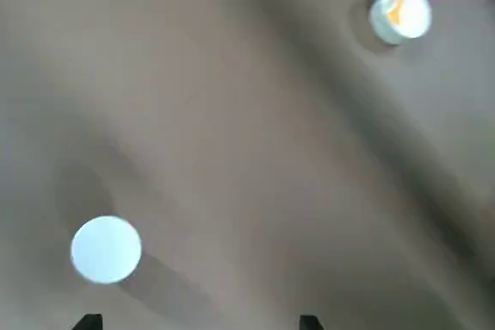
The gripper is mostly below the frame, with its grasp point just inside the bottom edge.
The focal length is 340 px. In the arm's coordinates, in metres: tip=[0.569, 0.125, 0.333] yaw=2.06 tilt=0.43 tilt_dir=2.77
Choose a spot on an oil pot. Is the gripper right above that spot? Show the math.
Oil pot: pixel (106, 251)
Where the gripper would land: (140, 281)
Error right in the picture ≈ -0.046 m
Error up in the picture ≈ 0.036 m
Picture right, in the arm's axes = (cos(yaw), sin(yaw)) = (cos(2.06), sin(2.06)) = (-0.470, 0.883)
Picture up, in the arm's axes = (-sin(yaw), cos(yaw)) = (-0.883, -0.470)
Move = error right × picture right + error up × picture up = -0.046 × (-0.470, 0.883) + 0.036 × (-0.883, -0.470) = (-0.010, -0.058) m
New position = tip + move = (0.569, 0.125) + (-0.010, -0.058) = (0.559, 0.067) m
Length of the move = √((-0.010)² + (-0.058)²) = 0.059 m
Lined up (within 0.02 m)? 0.059 ≥ 0.02, so no
